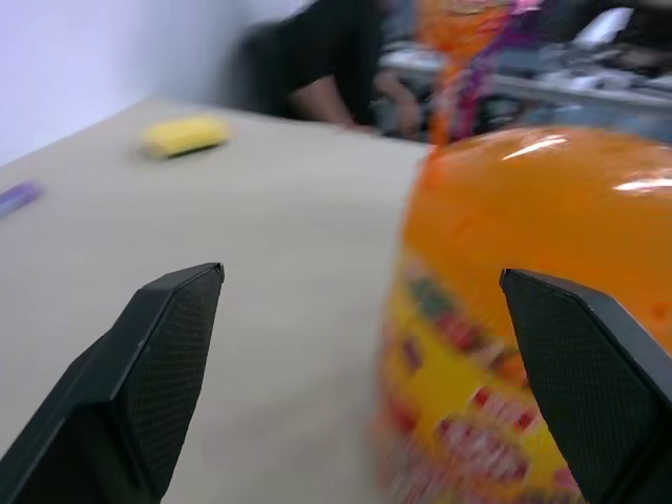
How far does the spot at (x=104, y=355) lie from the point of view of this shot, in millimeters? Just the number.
62
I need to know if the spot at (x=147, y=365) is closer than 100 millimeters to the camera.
yes
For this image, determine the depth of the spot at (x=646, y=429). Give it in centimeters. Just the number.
5.8
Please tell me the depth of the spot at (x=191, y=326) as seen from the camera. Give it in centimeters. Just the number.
8.0
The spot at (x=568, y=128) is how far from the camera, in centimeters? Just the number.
16.2
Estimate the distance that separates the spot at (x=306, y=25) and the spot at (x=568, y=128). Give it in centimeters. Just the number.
86.5
